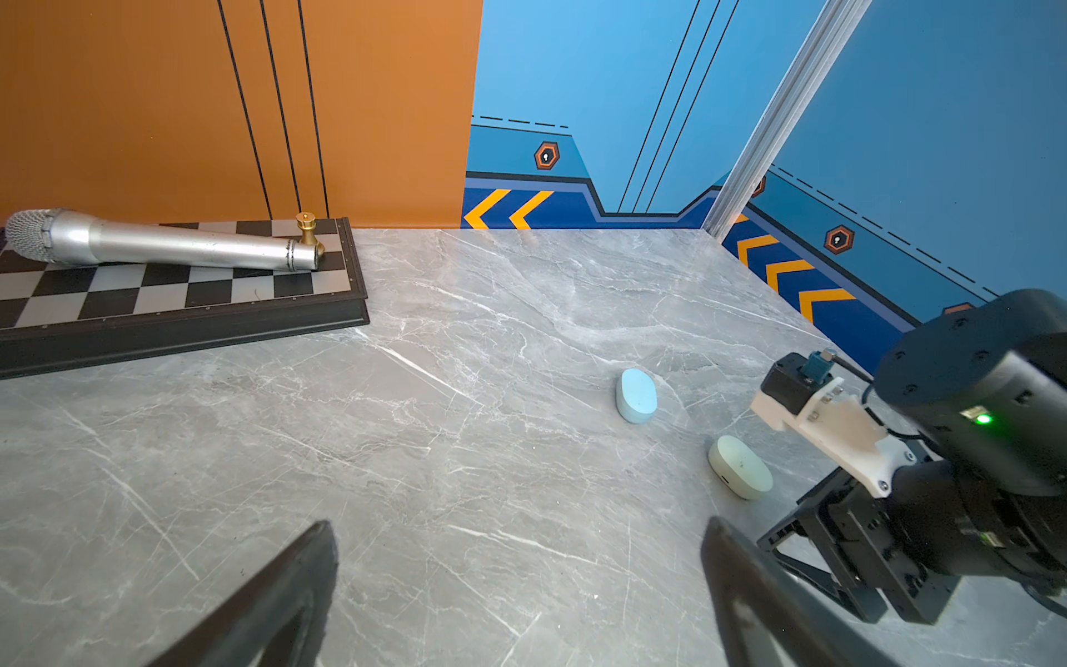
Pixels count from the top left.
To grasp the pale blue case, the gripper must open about 1.9 in.
